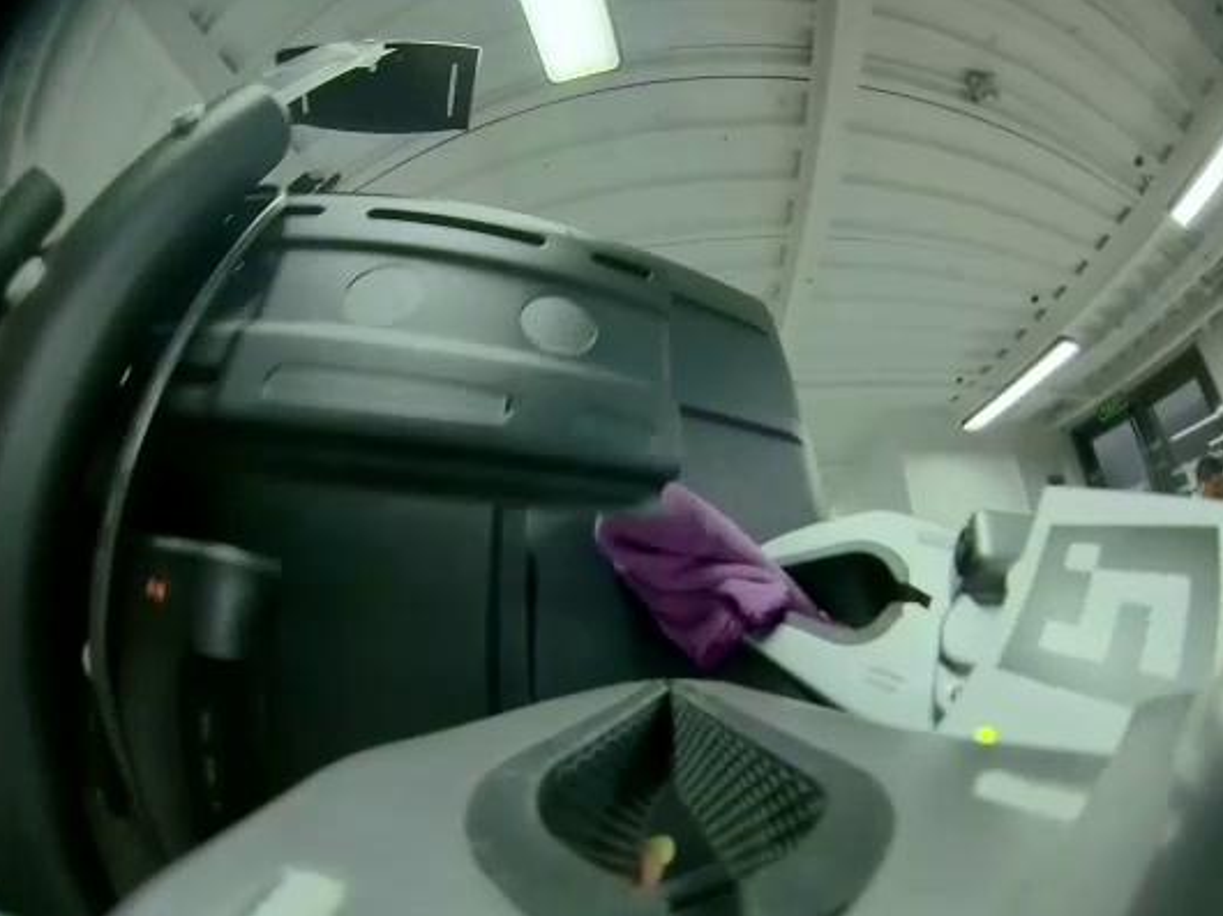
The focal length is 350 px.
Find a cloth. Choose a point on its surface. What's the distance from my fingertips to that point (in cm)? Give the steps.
Where the fingertips would meet: pixel (680, 669), depth ≈ 11.0 cm
Cloth: pixel (700, 573), depth ≈ 16.3 cm
Ahead = object depth - fingertip depth = 16.3 - 11.0 = 5.3 cm
Right of the fingertips ≈ 1.3 cm
Down from the fingertips ≈ -2.3 cm
Total distance = √(ahead² + right² + down²) = √(5.3² + 1.3² + (-2.3)²) = 5.9 cm
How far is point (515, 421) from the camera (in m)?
0.108
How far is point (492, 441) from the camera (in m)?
0.104
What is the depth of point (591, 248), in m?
0.141
